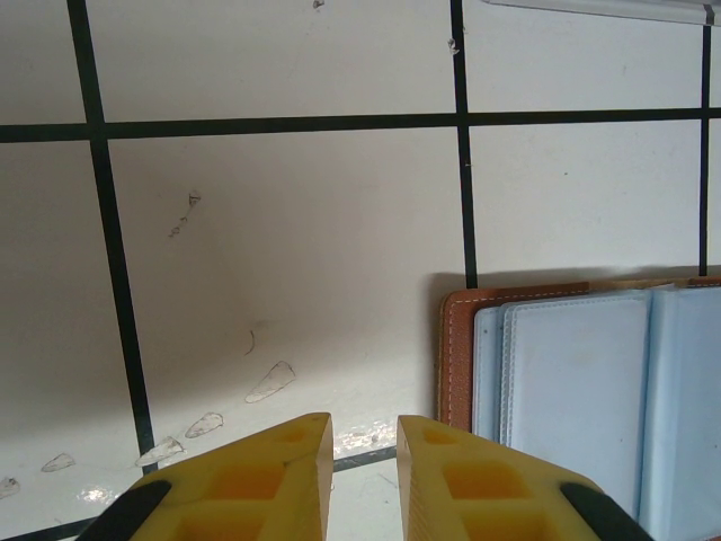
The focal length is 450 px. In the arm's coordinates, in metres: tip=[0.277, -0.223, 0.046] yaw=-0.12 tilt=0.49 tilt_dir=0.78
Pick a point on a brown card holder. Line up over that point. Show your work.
Brown card holder: at (459, 309)
Going straight down, the gripper lands at: (322, 379)
Offset right in the picture ~ 0.039 m
Offset up in the picture ~ 0.020 m
Picture right, in the arm's axes = (cos(yaw), sin(yaw)) = (cos(-0.12), sin(-0.12)) = (0.993, -0.120)
Picture up, in the arm's axes = (-sin(yaw), cos(yaw)) = (0.120, 0.993)
Move = offset right * picture right + offset up * picture up = 0.039 * (0.993, -0.120) + 0.020 * (0.120, 0.993) = (0.041, 0.015) m
Goal = tip + move = (0.277, -0.223) + (0.041, 0.015) = (0.318, -0.208) m
Distance to move = sqrt(0.041**2 + 0.015**2) = 0.044 m
Lined up before moving (within 0.02 m)? 0.044 >= 0.02, so no
